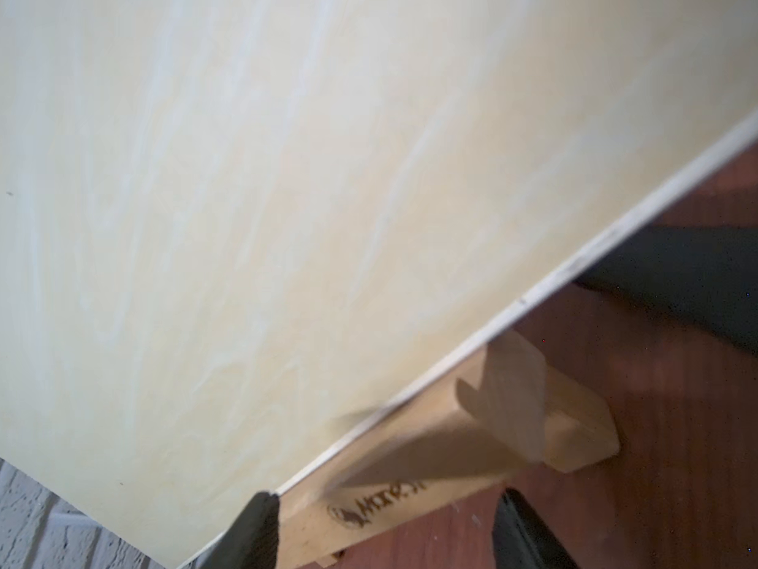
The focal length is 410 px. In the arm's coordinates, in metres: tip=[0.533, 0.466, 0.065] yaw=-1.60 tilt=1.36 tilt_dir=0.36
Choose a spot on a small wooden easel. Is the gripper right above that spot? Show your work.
Small wooden easel: pixel (426, 459)
Spot straight below the gripper: (400, 517)
Gap right in the image ~ 0.018 m
Gap up in the image ~ 0.008 m
Image right, in the arm's axes = (cos(yaw), sin(yaw)) = (cos(-1.60), sin(-1.60)) = (-0.029, -1.000)
Image up, in the arm's axes = (-sin(yaw), cos(yaw)) = (1.000, -0.029)
Move = gap right * image right + gap up * image up = 0.018 * (-0.029, -1.000) + 0.008 * (1.000, -0.029) = (0.007, -0.018) m
Target = tip + move = (0.533, 0.466) + (0.007, -0.018) = (0.540, 0.448) m
Distance to move = sqrt(0.007**2 + (-0.018)**2) = 0.019 m
Lined up (within 0.02 m)? 0.019 < 0.02, so yes
